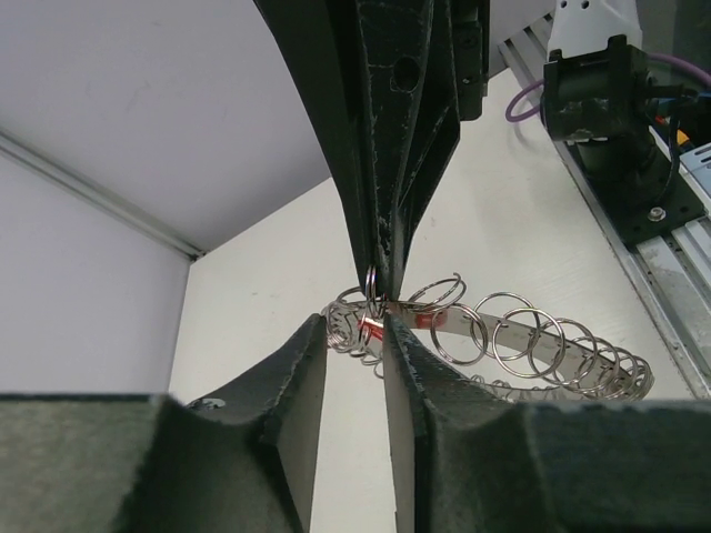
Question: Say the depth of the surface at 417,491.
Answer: 2.5 inches

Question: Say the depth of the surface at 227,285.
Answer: 31.0 inches

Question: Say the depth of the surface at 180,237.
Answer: 36.5 inches

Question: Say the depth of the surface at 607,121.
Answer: 14.0 inches

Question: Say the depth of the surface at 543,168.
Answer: 19.9 inches

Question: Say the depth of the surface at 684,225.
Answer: 15.4 inches

